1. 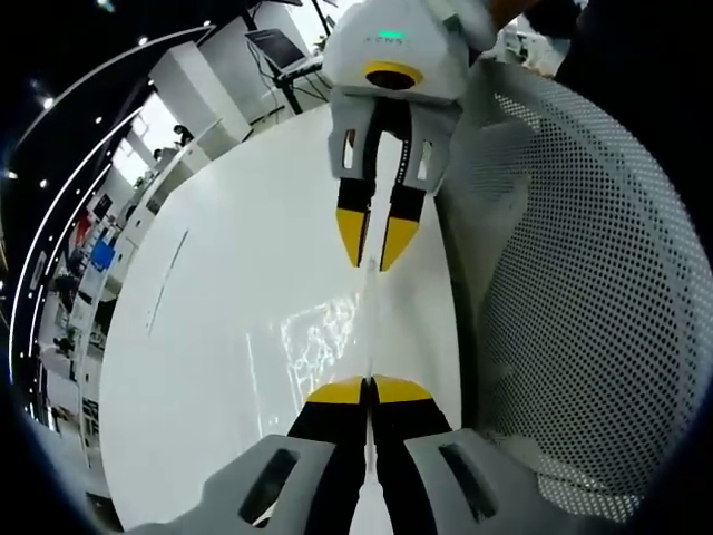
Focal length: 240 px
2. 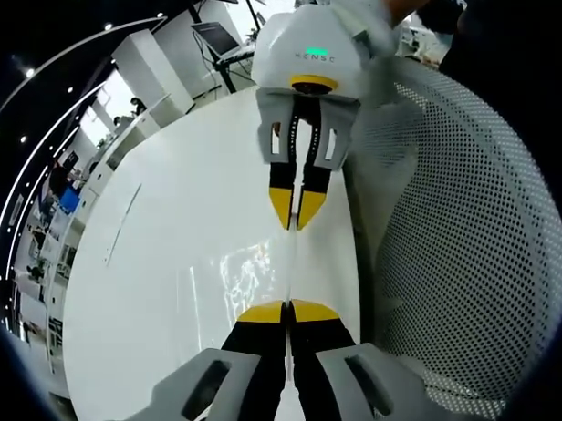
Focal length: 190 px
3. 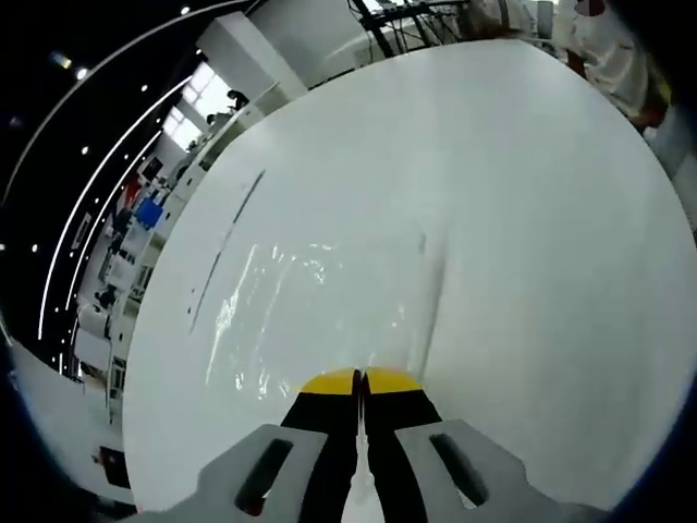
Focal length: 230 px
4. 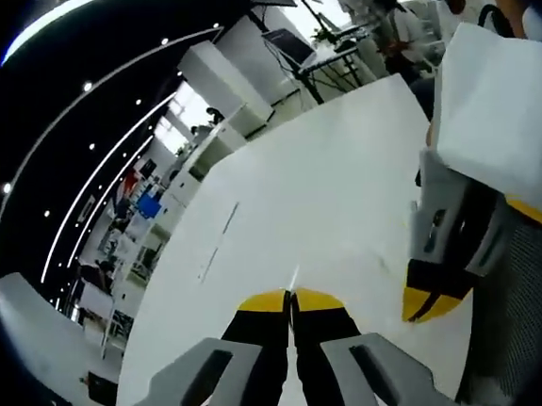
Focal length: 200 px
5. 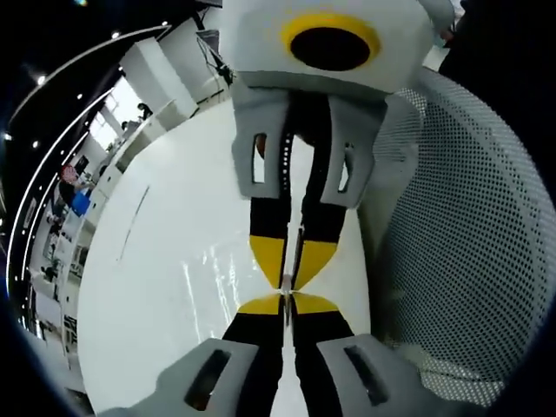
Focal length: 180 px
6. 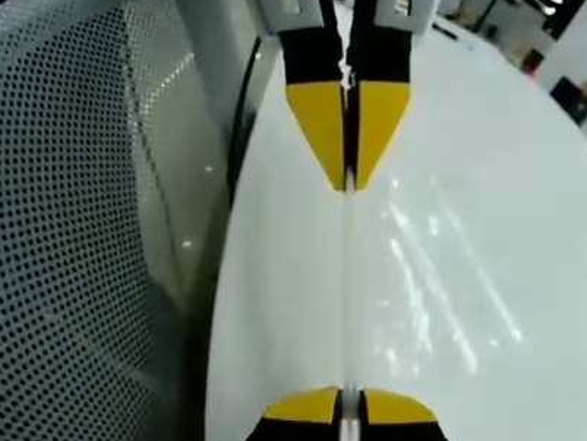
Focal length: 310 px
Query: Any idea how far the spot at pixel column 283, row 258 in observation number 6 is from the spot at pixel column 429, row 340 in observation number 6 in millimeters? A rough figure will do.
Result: ~114 millimetres
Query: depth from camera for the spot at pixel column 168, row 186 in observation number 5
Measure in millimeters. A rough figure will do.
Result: Approximately 432 millimetres.
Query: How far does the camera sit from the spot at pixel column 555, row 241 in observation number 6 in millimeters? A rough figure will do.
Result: Approximately 307 millimetres.
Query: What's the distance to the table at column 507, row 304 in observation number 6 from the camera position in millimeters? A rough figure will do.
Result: 219 millimetres.
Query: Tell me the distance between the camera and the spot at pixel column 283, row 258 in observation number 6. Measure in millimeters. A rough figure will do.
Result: It's roughly 202 millimetres from the lens.
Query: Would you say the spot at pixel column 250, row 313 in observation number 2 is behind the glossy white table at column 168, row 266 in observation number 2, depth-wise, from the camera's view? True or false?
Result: false
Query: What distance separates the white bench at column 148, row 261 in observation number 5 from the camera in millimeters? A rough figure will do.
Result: The white bench at column 148, row 261 in observation number 5 sits about 306 millimetres away.
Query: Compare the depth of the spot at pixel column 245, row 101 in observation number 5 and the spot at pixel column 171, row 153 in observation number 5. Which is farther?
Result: It's the spot at pixel column 171, row 153 in observation number 5.
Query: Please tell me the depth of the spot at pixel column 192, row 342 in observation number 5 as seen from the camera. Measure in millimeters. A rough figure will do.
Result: Roughly 188 millimetres from the viewpoint.
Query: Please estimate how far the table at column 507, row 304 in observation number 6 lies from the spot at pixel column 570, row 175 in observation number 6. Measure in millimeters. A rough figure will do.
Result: Around 571 millimetres, point to point.
